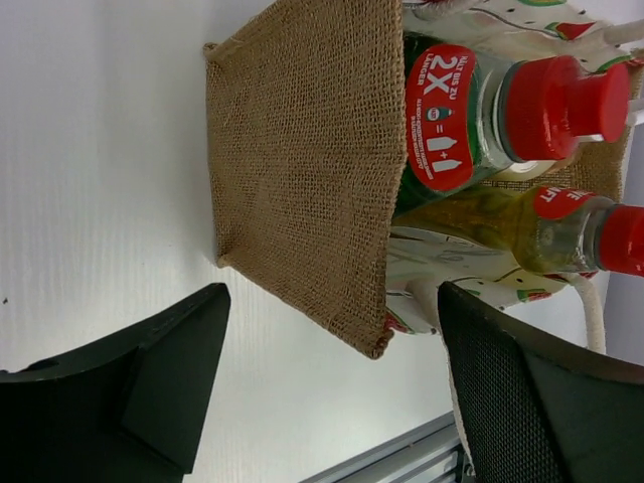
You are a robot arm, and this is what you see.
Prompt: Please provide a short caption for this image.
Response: Gripper approaching a burlap bag of bottles

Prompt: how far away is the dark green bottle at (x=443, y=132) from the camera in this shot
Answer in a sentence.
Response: It's roughly 125 mm from the lens.

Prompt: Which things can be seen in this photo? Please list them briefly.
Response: Burlap bag, bottles with red caps, patterned lining, white surface, black gripper fingers

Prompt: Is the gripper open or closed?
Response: Open

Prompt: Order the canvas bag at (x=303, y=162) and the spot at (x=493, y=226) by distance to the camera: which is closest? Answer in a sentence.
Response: That's the canvas bag.

